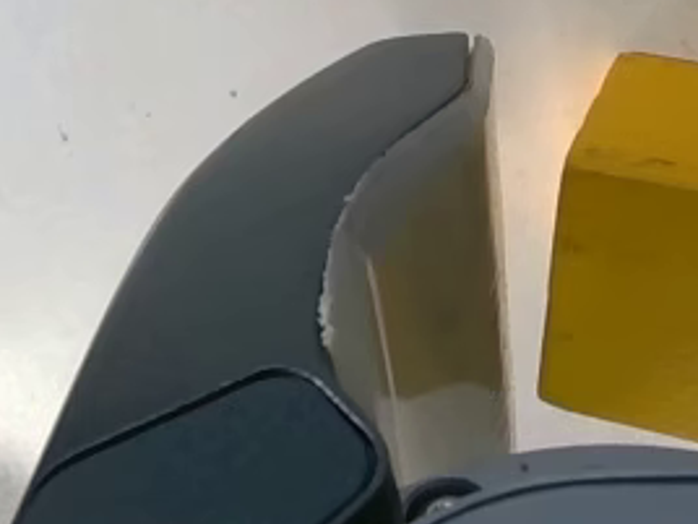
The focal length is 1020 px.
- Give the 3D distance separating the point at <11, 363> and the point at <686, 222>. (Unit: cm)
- 18.8 cm
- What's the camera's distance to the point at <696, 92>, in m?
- 0.141 m
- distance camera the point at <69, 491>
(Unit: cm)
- 7.3 cm
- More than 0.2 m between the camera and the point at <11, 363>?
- yes
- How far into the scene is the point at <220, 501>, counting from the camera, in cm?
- 7.0 cm
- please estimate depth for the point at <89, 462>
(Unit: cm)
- 7.4 cm
